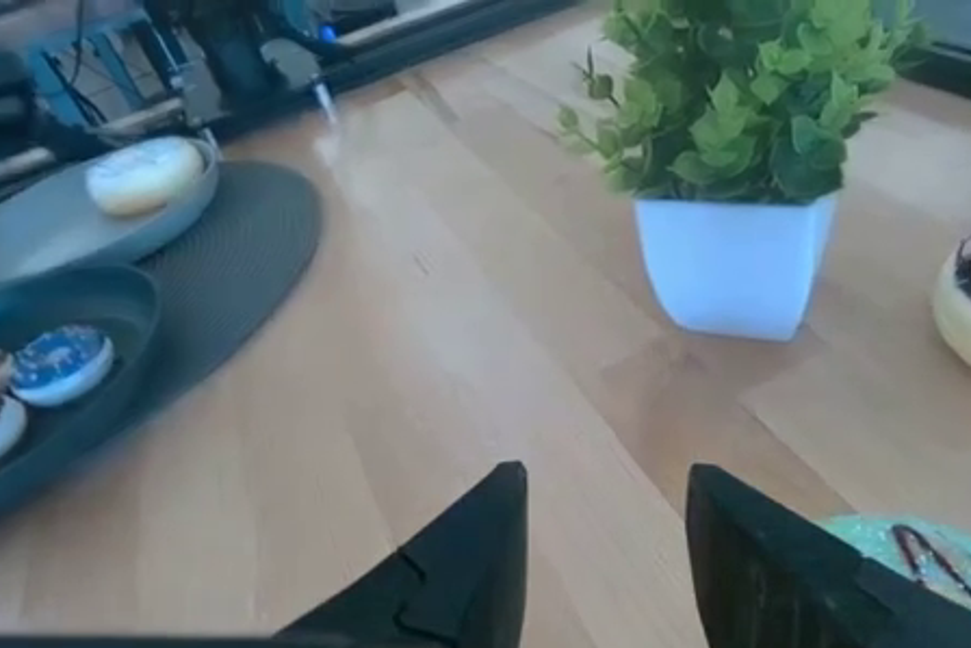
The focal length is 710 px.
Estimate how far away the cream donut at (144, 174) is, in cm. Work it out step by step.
Real size ≈ 8.6 cm
Edges: (89, 196), (204, 157)
Apparent size = √((204 − 89)² + (196 − 157)²) = 121 px
Distance from the camera = focal length × real size ÷ apparent size = 710 × 8.6 ÷ 121 = 50.5 cm
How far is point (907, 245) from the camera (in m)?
0.310
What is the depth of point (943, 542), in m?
0.180
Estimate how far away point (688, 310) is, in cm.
29.0
